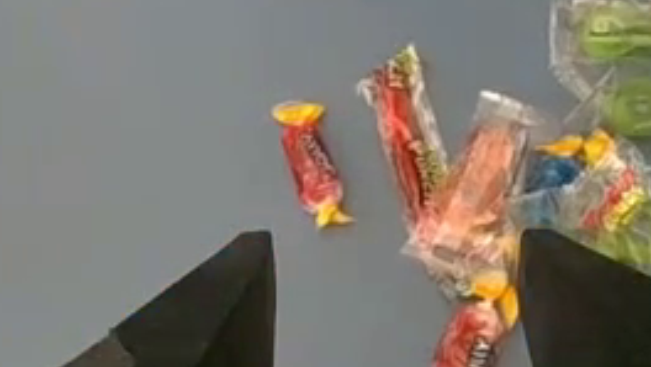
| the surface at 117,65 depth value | 0.340 m. |
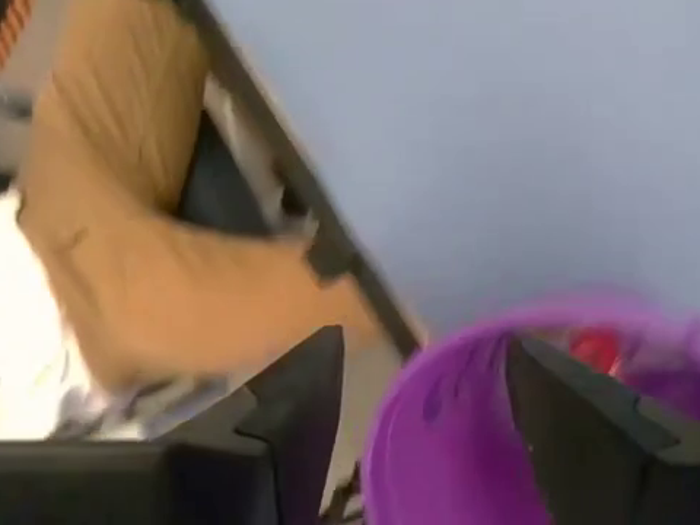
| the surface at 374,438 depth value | 0.175 m. |
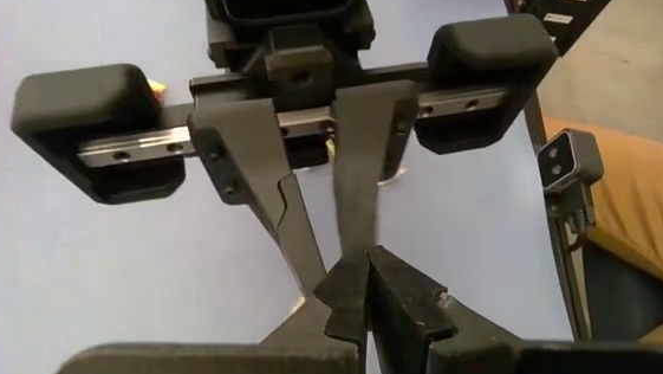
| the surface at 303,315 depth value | 0.065 m. |
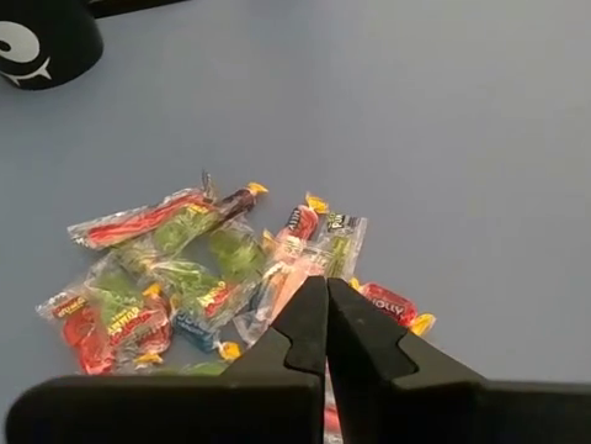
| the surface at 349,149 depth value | 0.313 m. |
